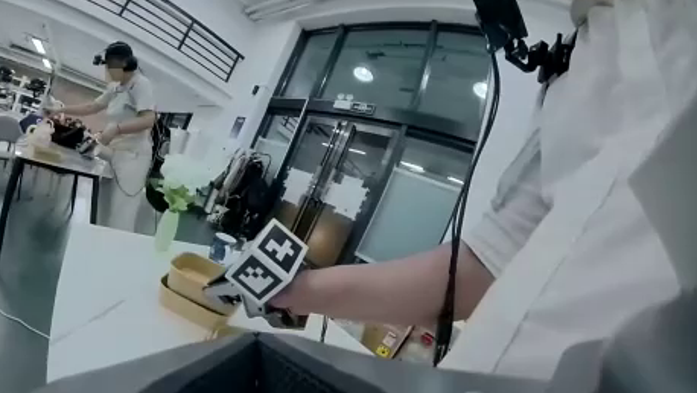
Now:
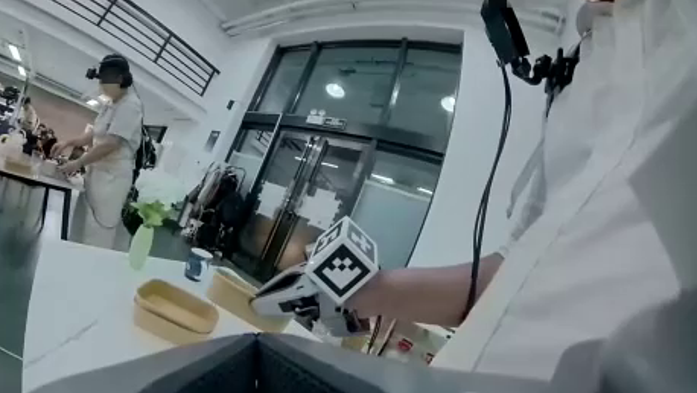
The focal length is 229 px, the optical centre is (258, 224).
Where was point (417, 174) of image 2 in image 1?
[448, 162]
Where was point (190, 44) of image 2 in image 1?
[214, 31]
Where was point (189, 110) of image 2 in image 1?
[214, 96]
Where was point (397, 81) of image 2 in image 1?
[428, 65]
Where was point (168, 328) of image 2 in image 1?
[193, 309]
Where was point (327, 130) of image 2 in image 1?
[355, 115]
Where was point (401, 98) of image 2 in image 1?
[431, 82]
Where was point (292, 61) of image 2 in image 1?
[318, 45]
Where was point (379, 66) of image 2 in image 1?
[408, 49]
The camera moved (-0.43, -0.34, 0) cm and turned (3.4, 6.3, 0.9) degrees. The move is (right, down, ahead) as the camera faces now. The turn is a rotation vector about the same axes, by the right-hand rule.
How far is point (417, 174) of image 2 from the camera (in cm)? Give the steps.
Same point in image 1: (448, 162)
Lens distortion: too large to triangulate
Depth by eye ≈ 259.6 cm
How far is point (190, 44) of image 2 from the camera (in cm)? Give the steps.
Same point in image 1: (214, 31)
Lens distortion: too large to triangulate
Depth by eye ≈ 385.3 cm
